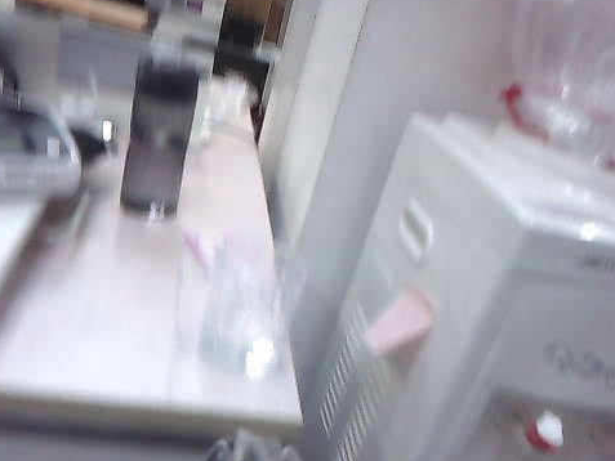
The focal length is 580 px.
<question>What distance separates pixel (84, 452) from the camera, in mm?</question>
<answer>468 millimetres</answer>
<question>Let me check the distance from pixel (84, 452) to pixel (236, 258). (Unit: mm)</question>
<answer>198 millimetres</answer>
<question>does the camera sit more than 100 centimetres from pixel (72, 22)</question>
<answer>no</answer>
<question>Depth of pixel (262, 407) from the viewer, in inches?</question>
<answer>18 inches</answer>
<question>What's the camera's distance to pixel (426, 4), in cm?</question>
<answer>63 centimetres</answer>
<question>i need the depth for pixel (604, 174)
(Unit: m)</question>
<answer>0.49 metres</answer>
